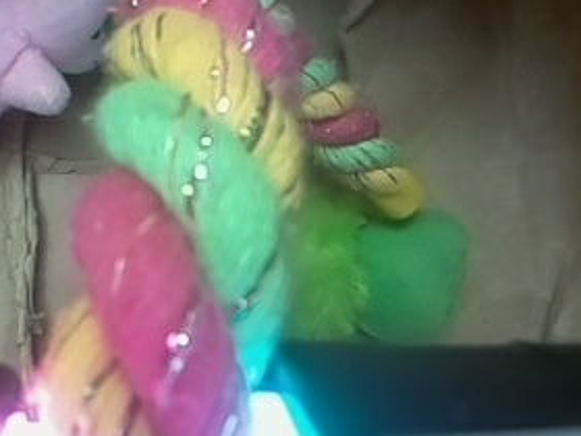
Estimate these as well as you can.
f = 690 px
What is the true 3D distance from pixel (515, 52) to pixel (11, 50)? 15.5 cm
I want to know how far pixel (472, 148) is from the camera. 23.0 cm
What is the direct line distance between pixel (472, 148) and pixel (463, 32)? 3.6 cm
